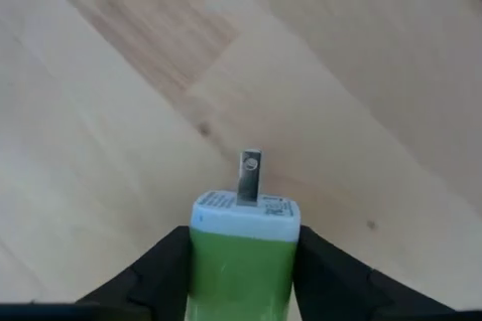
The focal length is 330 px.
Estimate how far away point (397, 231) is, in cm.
11.5
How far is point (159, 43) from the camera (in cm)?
11.9
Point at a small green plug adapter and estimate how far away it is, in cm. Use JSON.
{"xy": [246, 222], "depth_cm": 8.9}
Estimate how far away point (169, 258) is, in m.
0.08
